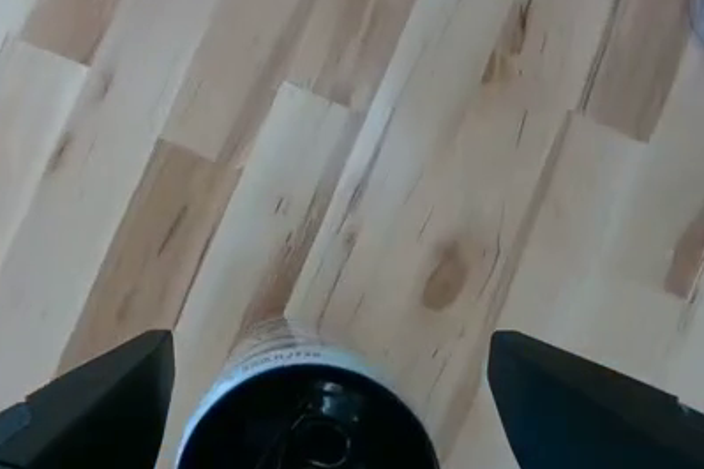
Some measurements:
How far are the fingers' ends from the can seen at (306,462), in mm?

23 mm.

